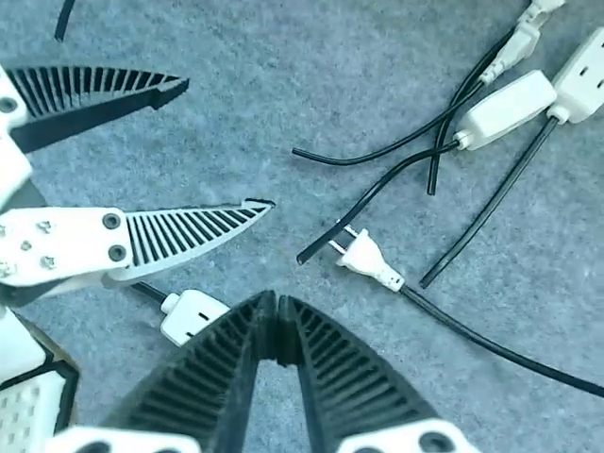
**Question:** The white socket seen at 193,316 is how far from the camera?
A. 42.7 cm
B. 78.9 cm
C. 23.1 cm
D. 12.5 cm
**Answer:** C

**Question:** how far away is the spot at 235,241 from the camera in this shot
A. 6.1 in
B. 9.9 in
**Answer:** B

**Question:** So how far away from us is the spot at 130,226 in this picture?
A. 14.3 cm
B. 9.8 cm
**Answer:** A

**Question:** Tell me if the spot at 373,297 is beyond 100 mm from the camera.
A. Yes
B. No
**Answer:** A

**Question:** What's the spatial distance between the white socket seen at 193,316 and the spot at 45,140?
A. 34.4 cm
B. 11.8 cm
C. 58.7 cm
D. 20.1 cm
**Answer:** B

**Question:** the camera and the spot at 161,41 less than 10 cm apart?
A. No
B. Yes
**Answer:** A

